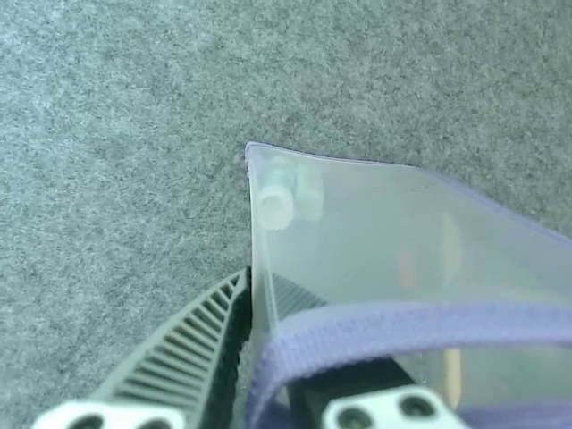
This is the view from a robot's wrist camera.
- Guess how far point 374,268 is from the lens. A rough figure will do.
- 267 mm
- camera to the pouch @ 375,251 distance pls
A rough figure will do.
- 269 mm
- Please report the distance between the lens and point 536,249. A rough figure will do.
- 295 mm
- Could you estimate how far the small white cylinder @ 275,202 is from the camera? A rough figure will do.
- 257 mm
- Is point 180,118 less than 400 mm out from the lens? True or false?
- True
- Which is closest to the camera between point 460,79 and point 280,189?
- Point 280,189
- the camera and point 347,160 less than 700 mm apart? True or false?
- True
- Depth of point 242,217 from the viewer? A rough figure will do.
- 272 mm
